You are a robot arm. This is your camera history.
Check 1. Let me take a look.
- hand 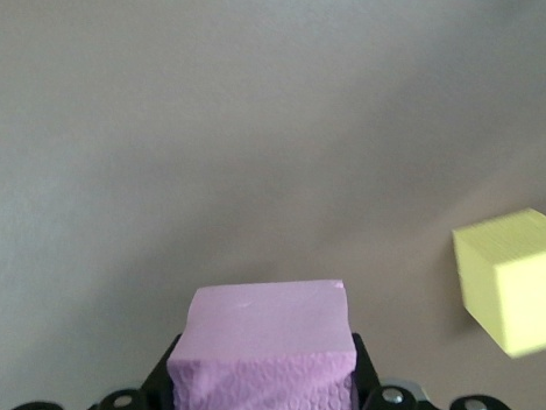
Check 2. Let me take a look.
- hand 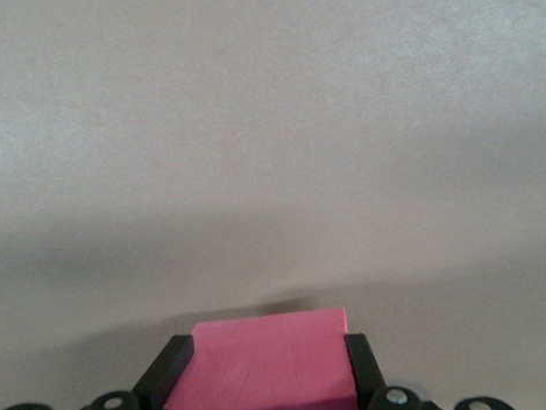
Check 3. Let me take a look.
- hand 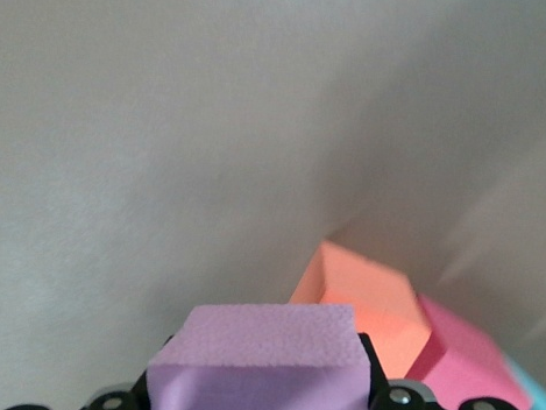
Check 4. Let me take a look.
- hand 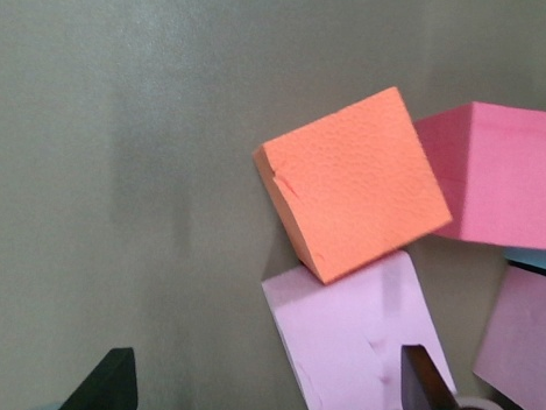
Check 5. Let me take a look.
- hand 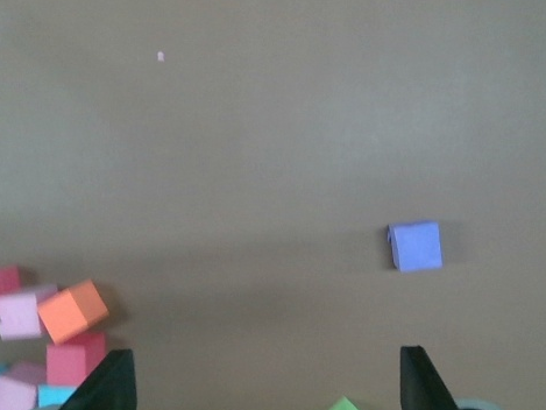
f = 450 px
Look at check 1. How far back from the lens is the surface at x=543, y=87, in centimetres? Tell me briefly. The surface at x=543, y=87 sits about 28.5 centimetres away.
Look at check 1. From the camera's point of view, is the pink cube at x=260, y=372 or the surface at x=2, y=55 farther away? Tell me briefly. The more distant is the surface at x=2, y=55.
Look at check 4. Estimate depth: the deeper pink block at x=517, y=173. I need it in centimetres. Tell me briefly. Estimated at 18.4 centimetres.
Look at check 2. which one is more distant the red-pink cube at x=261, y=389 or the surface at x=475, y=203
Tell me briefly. The surface at x=475, y=203, it's more distant.
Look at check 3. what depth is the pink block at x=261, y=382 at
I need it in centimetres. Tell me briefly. Around 11.8 centimetres.
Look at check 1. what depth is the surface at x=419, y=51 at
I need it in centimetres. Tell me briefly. Maybe 27.6 centimetres.
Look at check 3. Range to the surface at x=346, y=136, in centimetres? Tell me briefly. 25.3 centimetres.
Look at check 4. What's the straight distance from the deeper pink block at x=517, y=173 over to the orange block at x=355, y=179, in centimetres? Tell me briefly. Around 7.3 centimetres, point to point.
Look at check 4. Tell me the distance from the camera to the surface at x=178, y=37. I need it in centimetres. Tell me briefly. The surface at x=178, y=37 sits about 22.1 centimetres away.
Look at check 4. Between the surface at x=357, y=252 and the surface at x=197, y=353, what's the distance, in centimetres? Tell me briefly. roughly 10.7 centimetres
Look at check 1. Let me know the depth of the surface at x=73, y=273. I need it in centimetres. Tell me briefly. The camera is 30.8 centimetres from the surface at x=73, y=273.
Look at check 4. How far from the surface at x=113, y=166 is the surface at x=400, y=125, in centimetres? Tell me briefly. Roughly 13.6 centimetres in a straight line.
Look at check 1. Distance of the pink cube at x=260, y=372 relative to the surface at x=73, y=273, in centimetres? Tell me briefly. I get 21.3 centimetres.
